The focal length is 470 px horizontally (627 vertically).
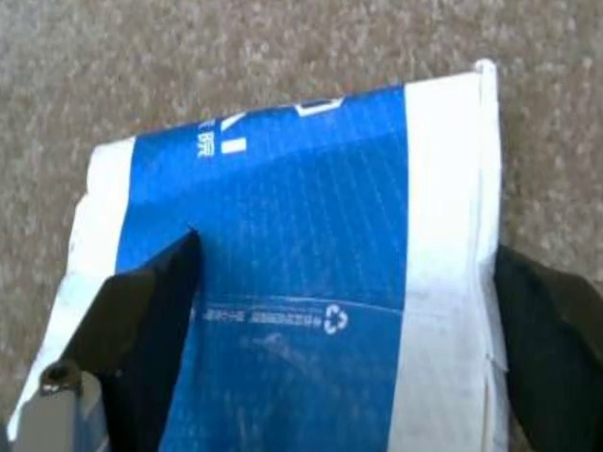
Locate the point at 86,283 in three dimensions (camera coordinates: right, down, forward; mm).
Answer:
(-69, 14, 146)

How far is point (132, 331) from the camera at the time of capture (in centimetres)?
9.1

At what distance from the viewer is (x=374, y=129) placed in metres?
0.134

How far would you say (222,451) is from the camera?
4.76 inches

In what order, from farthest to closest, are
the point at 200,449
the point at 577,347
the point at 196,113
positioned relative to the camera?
the point at 196,113 > the point at 200,449 > the point at 577,347

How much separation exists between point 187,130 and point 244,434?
0.242ft

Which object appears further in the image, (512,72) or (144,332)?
(512,72)

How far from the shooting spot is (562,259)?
0.411ft

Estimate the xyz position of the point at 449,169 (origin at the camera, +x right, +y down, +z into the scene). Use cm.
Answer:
(3.9, -1.1, 12.7)

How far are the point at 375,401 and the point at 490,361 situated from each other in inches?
1.13

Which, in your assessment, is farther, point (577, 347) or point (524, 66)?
point (524, 66)

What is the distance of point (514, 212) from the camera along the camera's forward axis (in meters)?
0.131

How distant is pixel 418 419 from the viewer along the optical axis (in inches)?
4.41

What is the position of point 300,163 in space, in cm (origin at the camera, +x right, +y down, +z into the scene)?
(-0.1, -1.3, 13.6)

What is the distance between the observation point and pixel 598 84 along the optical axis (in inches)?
5.32

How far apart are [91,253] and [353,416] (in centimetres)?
9.2

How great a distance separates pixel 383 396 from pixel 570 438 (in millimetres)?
41

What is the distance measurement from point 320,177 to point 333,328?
0.032 meters

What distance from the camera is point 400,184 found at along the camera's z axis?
12.8 centimetres

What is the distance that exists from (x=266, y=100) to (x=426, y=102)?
2.18 inches

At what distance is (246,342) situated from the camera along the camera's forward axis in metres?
0.127

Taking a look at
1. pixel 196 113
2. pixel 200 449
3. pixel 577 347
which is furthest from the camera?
pixel 196 113

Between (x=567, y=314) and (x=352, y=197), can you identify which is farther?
(x=352, y=197)
